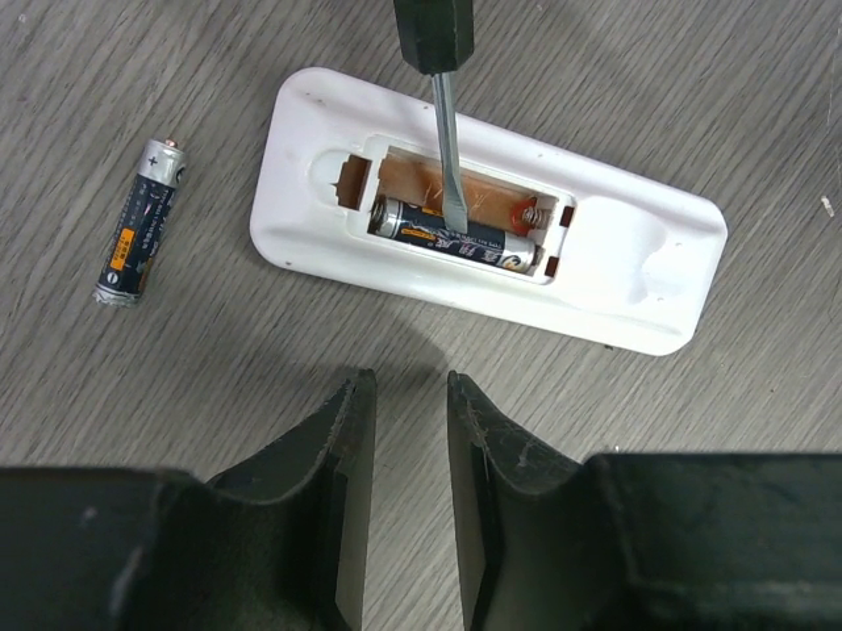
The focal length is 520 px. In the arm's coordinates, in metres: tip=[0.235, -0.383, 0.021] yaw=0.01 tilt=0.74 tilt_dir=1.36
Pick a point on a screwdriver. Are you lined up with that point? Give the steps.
Screwdriver: at (434, 26)
Where the gripper would land if lowered vertically: (406, 375)
Error right in the image ≈ -0.006 m, after correcting for the viewing angle (in raw pixels, the point is right of the landing spot)
Error up in the image ≈ 0.075 m
Image right, in the arm's axes = (cos(yaw), sin(yaw)) = (cos(0.01), sin(0.01)) = (1.000, 0.010)
Image up, in the arm's axes = (-sin(yaw), cos(yaw)) = (-0.010, 1.000)
Move = error right · image right + error up · image up = -0.006 · (1.000, 0.010) + 0.075 · (-0.010, 1.000) = (-0.007, 0.075) m
New position = tip + move = (0.235, -0.383) + (-0.007, 0.075) = (0.228, -0.308) m
Length of the move = √((-0.007)² + 0.075²) = 0.075 m
Lined up (within 0.02 m)? 0.075 ≥ 0.02, so no
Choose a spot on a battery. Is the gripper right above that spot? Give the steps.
Battery: at (136, 239)
Where the gripper would land if lowered vertically: (406, 375)
Error right in the image ≈ -0.069 m
Error up in the image ≈ 0.040 m
Image right, in the arm's axes = (cos(yaw), sin(yaw)) = (cos(0.01), sin(0.01)) = (1.000, 0.010)
Image up, in the arm's axes = (-sin(yaw), cos(yaw)) = (-0.010, 1.000)
Move = error right · image right + error up · image up = -0.069 · (1.000, 0.010) + 0.040 · (-0.010, 1.000) = (-0.069, 0.039) m
New position = tip + move = (0.235, -0.383) + (-0.069, 0.039) = (0.166, -0.344) m
Length of the move = √((-0.069)² + 0.039²) = 0.079 m
Lined up (within 0.02 m)? 0.079 ≥ 0.02, so no
